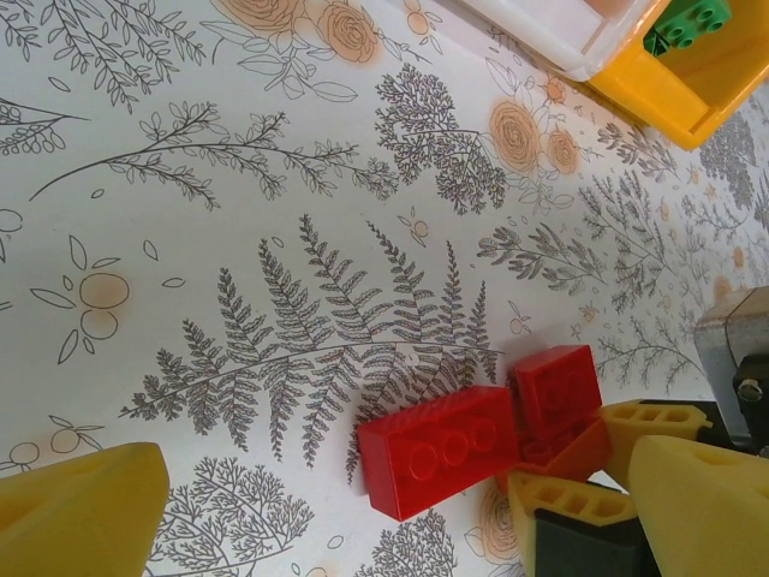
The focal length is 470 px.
If the green brick @ (x=685, y=21) were moved to the other side of the long red lego @ (x=425, y=451), which way would it travel in the picture, right or left? Return JSON.
=> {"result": "left"}
Splitting the picture with one vertical line so the long red lego @ (x=425, y=451) and the green brick @ (x=685, y=21) land on different sides, which side gets the green brick @ (x=685, y=21): left or right? Return JSON.
=> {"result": "right"}
